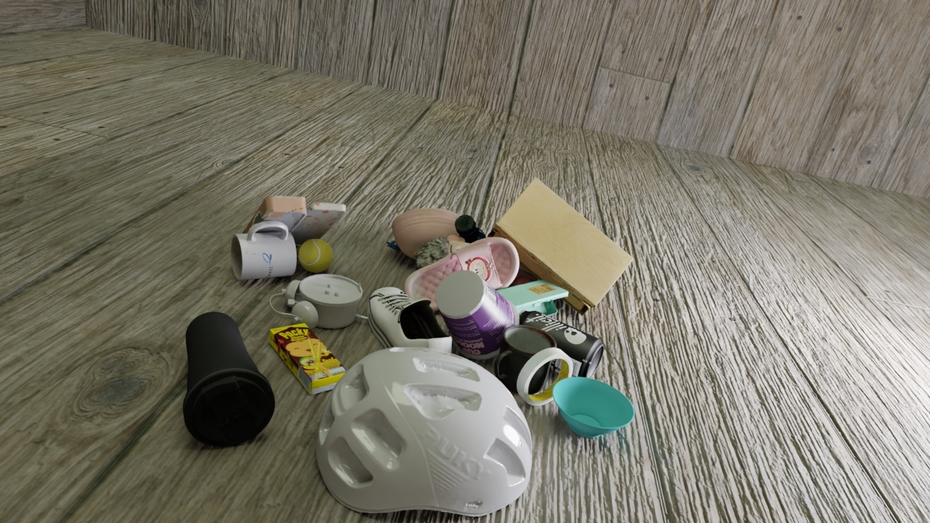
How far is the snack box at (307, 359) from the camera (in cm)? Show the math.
Opposite edges: (283, 326), (332, 389)
Real size across the line of sight ~ 12.0 cm
Size in pixels = sqrt((332 - 283)**2 + (389 - 326)**2) = 80 px
Focal length ~ 670 px
Distance = focal length * real size / size in pixels = 670 * 12.0 / 80 = 100.5 cm
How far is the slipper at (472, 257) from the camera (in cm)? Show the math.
Opposite edges: (404, 290), (518, 254)
Real size across the line of sight ~ 21.9 cm
Size in pixels = sqrt((518 - 404)**2 + (290 - 254)**2) = 120 px
Distance = focal length * real size / size in pixels = 670 * 21.9 / 120 = 122.3 cm
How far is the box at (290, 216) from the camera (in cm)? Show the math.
Opposite edges: (244, 231), (346, 207)
Real size across the line of sight ~ 19.9 cm
Size in pixels = sqrt((346 - 244)**2 + (231 - 207)**2) = 105 px
Distance = focal length * real size / size in pixels = 670 * 19.9 / 105 = 127.0 cm
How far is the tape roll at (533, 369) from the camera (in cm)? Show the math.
Opposite edges: (564, 351), (523, 400)
Real size across the line of sight ~ 9.5 cm
Size in pixels = sqrt((564 - 523)**2 + (400 - 351)**2) = 64 px
Distance = focal length * real size / size in pixels = 670 * 9.5 / 64 = 99.5 cm
